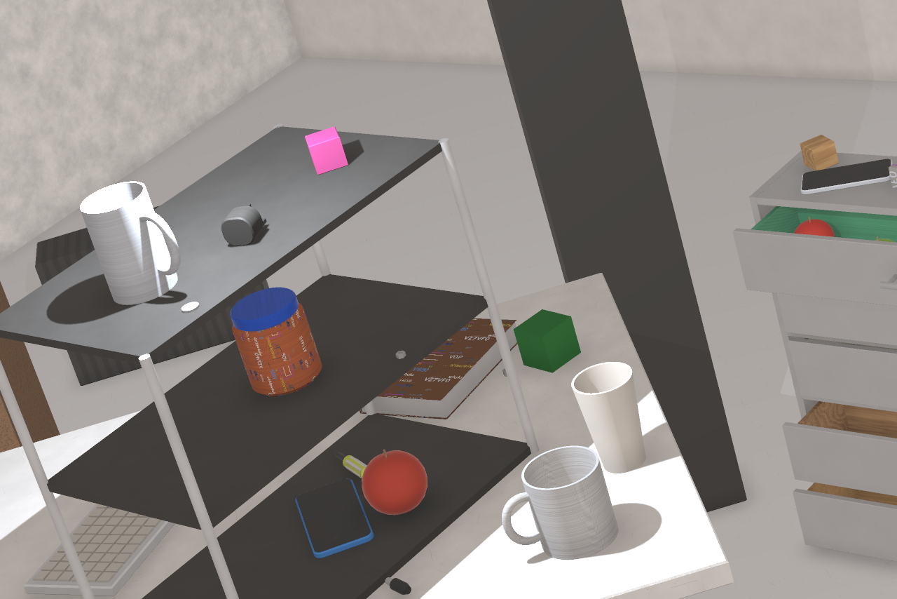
How far is the phone at (333, 518) located from the coin at (190, 306)? Answer in a sentence.

The distance separating the phone at (333, 518) and the coin at (190, 306) is roughly 0.45 metres.

Give the 3D distance separating the plug at (399, 586) and the cube at (326, 150). Answer in a sentence.

As the crow flies, the plug at (399, 586) to the cube at (326, 150) is 0.49 metres.

What depth does the camera see the cube at (326, 150) at? Answer in a sentence.

Looking through the camera, the cube at (326, 150) is about 2.75 metres away.

From this vantage point, how far off is the phone at (333, 518)? Answer in a sentence.

From where the picture was taken, the phone at (333, 518) is about 2.88 metres away.

